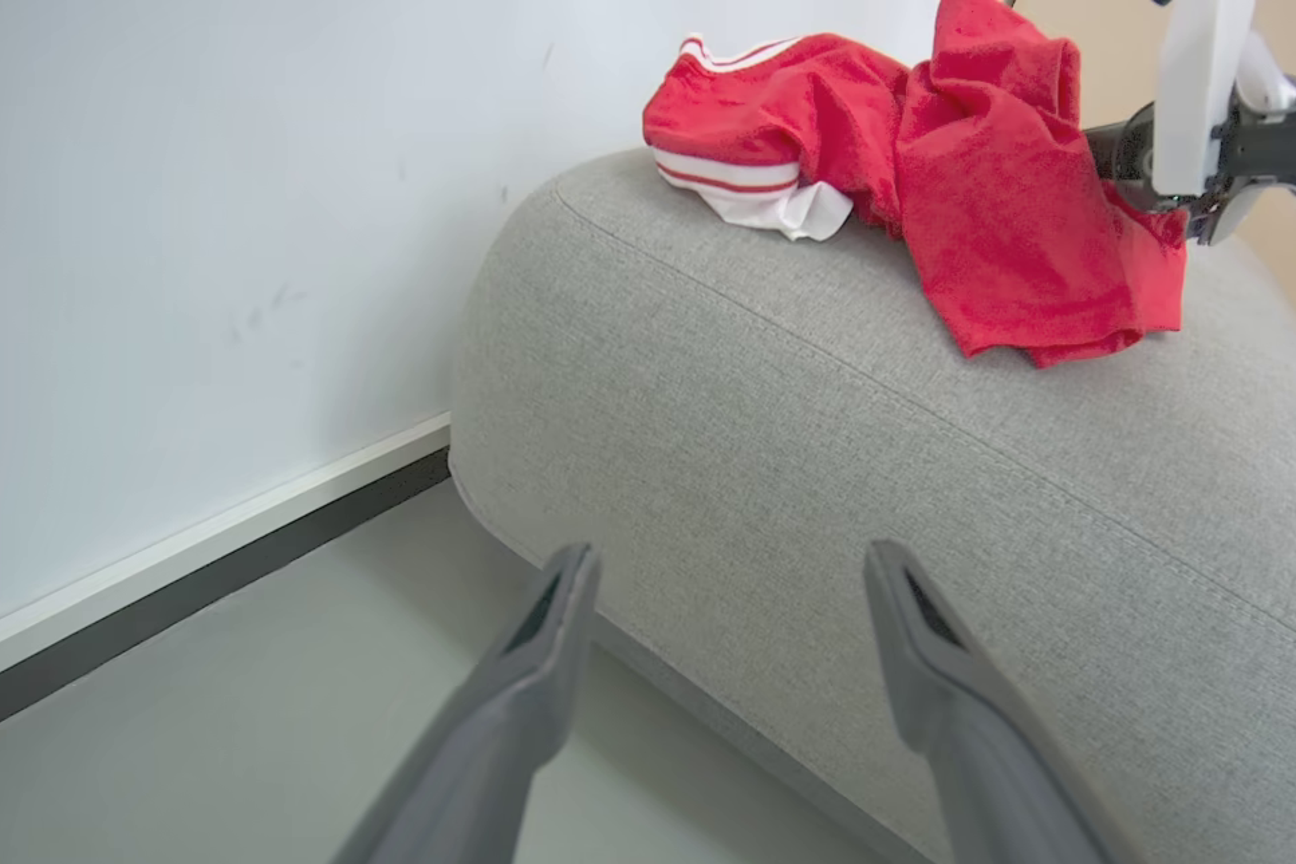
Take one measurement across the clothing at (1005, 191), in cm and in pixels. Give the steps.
Physical size ≈ 26.5 cm
Opposite edges: (755, 50), (1180, 290)
Apparent size = √((1180 - 755)² + (290 - 50)²) = 488 px
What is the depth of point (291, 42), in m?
0.320
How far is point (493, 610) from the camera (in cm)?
53.2
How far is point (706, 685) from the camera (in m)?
0.399
